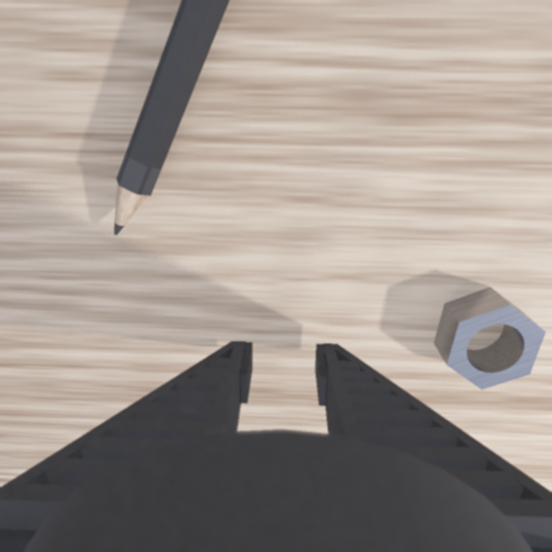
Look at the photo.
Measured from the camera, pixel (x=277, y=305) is 14.0 cm away.
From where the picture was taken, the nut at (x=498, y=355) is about 13.7 cm away.
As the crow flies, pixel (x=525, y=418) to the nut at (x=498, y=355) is 3.5 cm.
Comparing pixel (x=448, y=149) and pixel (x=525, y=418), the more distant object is pixel (x=525, y=418).
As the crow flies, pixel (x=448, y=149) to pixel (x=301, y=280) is 5.7 cm.
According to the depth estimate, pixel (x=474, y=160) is 12.2 cm from the camera.
